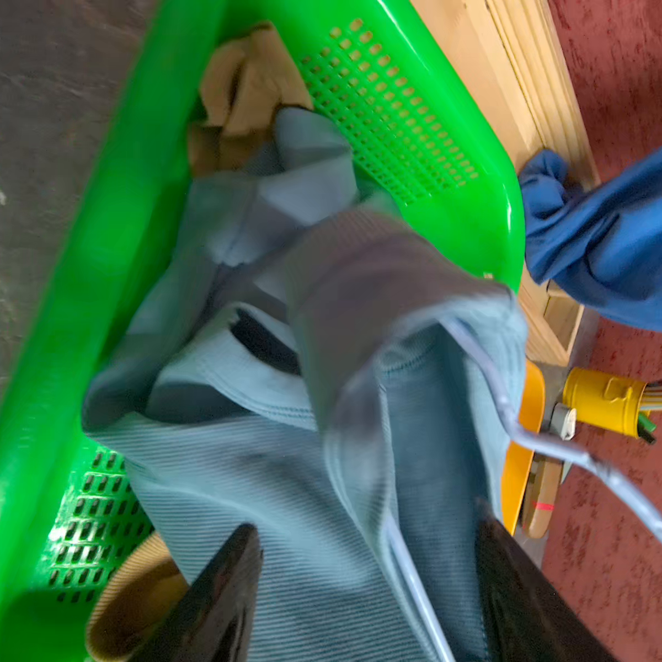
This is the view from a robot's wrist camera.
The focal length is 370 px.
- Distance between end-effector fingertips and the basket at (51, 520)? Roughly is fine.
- Roughly 186 millimetres
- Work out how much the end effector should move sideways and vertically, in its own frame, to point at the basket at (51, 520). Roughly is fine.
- Left by 158 millimetres, down by 75 millimetres
